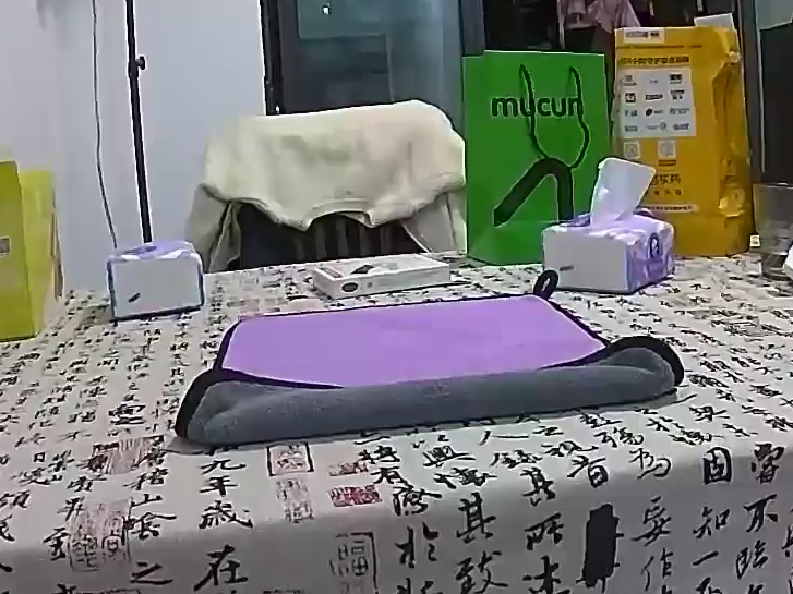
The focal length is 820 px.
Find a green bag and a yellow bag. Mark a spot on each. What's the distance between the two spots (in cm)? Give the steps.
Green bag: pixel (532, 108), depth ≈ 95.4 cm
Yellow bag: pixel (677, 79), depth ≈ 95.5 cm
Offset across the image ≈ 20.2 cm
Depth offset = 95.5 - 95.4 = 0.1 cm
Total distance = sqrt(offset across the image^2 + depth offset^2) = sqrt(20.2^2 + 0.1^2) = 20.2 cm
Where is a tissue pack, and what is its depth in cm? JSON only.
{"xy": [156, 275], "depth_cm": 80.9}
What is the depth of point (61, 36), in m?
1.84
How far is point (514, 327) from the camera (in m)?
0.66
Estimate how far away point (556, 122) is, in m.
0.96
